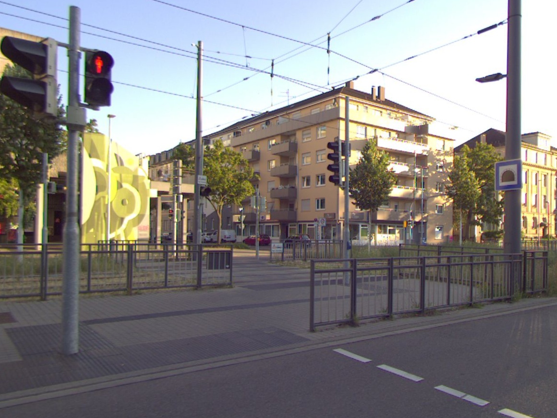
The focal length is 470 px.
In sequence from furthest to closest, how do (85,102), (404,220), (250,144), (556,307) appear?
(250,144)
(404,220)
(556,307)
(85,102)

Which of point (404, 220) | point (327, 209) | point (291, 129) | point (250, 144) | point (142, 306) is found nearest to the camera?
point (142, 306)

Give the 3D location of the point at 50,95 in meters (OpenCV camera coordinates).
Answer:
(-2.33, -1.12, 5.12)

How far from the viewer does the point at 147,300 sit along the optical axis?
847 cm

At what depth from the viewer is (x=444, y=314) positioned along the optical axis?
24.8 ft

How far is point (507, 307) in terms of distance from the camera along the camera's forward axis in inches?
327

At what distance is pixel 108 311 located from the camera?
24.5ft

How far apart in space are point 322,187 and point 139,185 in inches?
942

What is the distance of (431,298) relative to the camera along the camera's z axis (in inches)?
360

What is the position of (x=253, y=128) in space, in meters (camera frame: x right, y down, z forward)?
(-3.56, -11.49, 71.00)

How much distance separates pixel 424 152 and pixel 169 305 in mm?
56474

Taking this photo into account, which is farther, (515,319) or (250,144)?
(250,144)

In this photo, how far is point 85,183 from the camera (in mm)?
35433

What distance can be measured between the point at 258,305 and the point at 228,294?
1.41 meters

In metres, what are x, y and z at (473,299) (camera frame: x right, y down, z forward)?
(3.99, 1.76, 9.27)

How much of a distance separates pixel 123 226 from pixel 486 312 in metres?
32.7

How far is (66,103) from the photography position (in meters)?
5.24

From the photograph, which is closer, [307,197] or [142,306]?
[142,306]

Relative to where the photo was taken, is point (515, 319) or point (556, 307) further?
point (556, 307)

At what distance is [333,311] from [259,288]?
9.59 feet

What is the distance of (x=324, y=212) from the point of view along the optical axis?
54.6 metres

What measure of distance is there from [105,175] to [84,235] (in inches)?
177

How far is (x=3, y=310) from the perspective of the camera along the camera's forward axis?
745cm
